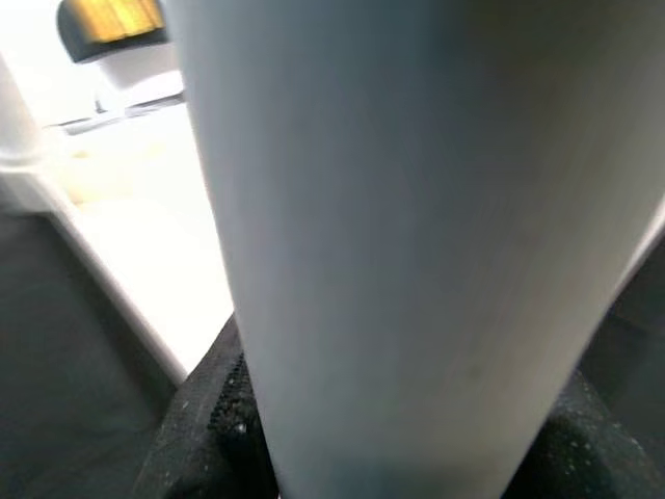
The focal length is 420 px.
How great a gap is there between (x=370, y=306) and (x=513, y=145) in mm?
22

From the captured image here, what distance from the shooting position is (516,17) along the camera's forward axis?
34 millimetres

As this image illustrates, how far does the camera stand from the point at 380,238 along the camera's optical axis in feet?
0.142

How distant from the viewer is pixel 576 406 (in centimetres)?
6.0

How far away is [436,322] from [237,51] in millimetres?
35

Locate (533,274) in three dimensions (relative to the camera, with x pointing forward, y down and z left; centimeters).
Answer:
(4.5, 0.3, -2.2)

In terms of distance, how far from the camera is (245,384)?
6.3 cm

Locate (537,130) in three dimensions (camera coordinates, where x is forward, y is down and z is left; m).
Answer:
(0.038, -0.010, -0.018)

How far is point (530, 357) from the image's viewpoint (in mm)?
53

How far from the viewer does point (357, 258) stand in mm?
45

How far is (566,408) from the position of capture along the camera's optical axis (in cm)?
6.0

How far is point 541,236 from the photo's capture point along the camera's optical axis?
43 mm

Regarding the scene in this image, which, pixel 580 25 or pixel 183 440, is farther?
pixel 183 440

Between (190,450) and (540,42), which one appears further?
(190,450)

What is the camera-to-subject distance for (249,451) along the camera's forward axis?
6.1cm

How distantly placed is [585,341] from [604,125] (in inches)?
1.28

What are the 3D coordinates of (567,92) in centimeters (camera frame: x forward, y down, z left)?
(3.6, -1.3, -2.0)

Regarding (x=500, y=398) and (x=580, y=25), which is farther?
(x=500, y=398)
